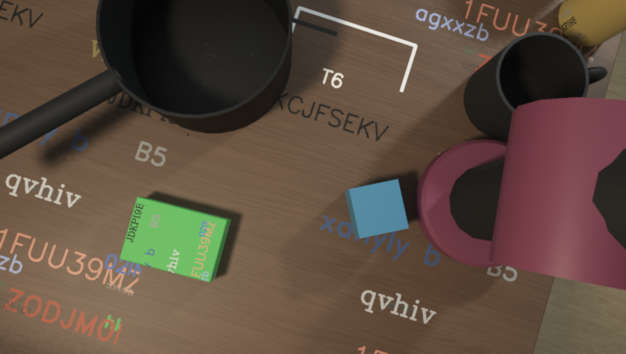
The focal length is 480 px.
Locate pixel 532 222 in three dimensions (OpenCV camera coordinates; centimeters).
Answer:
(13.1, 2.7, 28.8)

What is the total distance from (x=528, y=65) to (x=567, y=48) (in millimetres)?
65

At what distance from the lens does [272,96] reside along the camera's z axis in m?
0.47

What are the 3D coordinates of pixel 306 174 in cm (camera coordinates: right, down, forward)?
(-0.7, -0.3, 50.7)

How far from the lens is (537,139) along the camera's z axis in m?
0.30

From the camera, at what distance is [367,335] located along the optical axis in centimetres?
49.6

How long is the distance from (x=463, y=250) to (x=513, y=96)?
17.6 cm

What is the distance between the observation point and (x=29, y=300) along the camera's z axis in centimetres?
49.1

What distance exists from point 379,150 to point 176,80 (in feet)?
0.74

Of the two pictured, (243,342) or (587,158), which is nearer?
(587,158)

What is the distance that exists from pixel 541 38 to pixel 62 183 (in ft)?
1.61

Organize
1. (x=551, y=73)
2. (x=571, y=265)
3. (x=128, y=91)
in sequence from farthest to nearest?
(x=551, y=73) → (x=128, y=91) → (x=571, y=265)

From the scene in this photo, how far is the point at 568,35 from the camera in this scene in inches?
20.27

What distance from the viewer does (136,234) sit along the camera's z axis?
47.2 centimetres

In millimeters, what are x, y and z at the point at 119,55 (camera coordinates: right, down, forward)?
(-182, -115, 457)

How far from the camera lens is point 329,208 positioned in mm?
505

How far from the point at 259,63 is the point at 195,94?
0.246 feet

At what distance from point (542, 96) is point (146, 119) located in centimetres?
41.7

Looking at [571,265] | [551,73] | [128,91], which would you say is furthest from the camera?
[551,73]

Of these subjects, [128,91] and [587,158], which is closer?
[587,158]

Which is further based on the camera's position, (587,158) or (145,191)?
(145,191)

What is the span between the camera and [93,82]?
1.349ft

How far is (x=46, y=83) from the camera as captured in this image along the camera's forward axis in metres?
0.51
